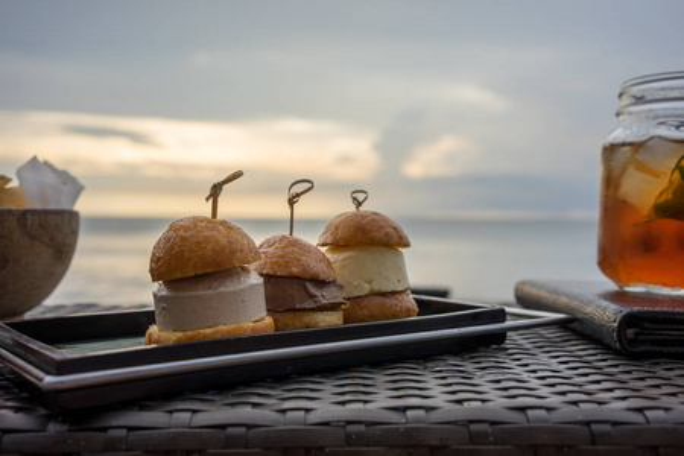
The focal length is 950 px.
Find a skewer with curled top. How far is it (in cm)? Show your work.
Position in the image: (297, 198)
Edges: (291, 234), (303, 180)
Apparent size = sqrt((303 - 291)^2 + (234 - 180)^2) = 55 px
True size: about 2.8 cm
Distance = focal length * true size / apparent size = 950 * 2.8 / 55 = 48.4 cm
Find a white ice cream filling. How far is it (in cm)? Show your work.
Position in the image: (210, 300)
Edges: (155, 309), (263, 291)
Apparent size = sqrt((263 - 155)^2 + (309 - 291)^2) = 109 px
True size: about 4.7 cm
Distance = focal length * true size / apparent size = 950 * 4.7 / 109 = 41.0 cm
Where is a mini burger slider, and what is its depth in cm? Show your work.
Position in the image: (205, 283)
Edges: (196, 216), (213, 338)
Apparent size = sqrt((213 - 196)^2 + (338 - 216)^2) = 123 px
True size: about 5.2 cm
Distance = focal length * true size / apparent size = 950 * 5.2 / 123 = 40.2 cm
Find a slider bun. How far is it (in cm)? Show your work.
Position in the image: (209, 332)
Edges: (145, 339), (272, 326)
Apparent size = sqrt((272 - 145)^2 + (339 - 326)^2) = 128 px
True size: about 5.5 cm
Distance = focal length * true size / apparent size = 950 * 5.5 / 128 = 40.8 cm
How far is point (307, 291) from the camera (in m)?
0.44
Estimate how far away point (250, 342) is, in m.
0.38
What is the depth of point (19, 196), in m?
0.53
